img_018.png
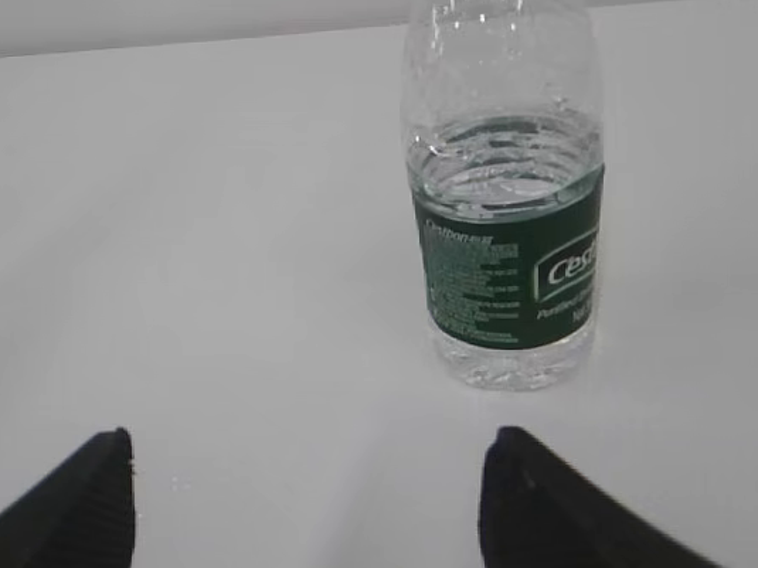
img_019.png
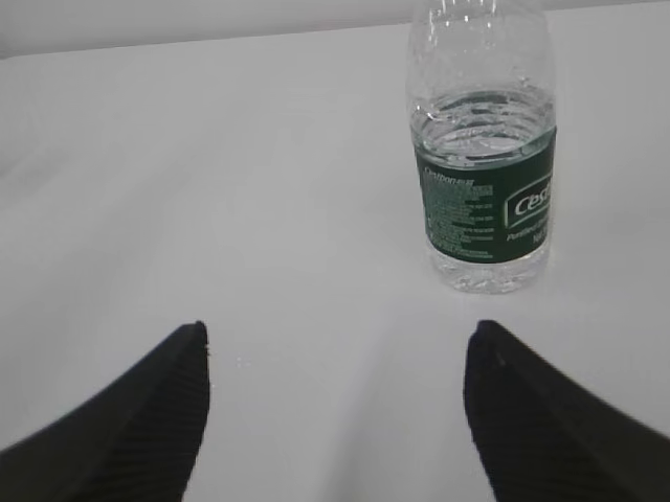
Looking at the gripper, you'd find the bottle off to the right in this shot.
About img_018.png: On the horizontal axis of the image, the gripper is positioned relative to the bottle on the left.
